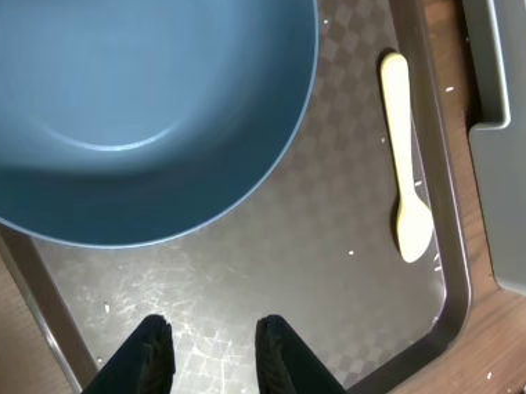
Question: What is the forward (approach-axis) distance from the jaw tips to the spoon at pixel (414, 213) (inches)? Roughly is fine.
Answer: 9

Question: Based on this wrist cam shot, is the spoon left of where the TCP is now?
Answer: no

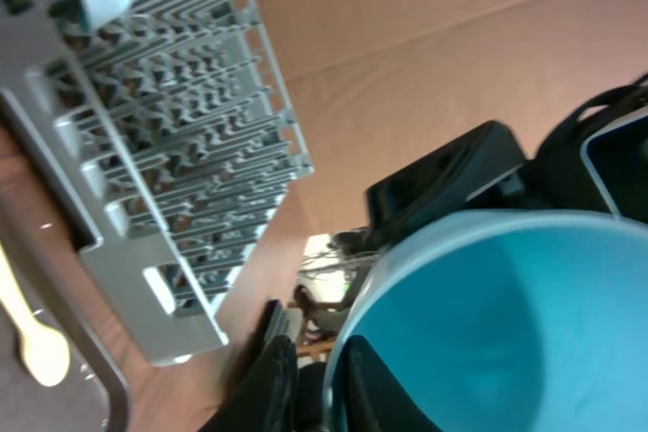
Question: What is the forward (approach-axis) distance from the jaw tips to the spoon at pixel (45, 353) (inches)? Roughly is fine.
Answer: 6

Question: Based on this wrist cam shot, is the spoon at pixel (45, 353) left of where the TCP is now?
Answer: yes

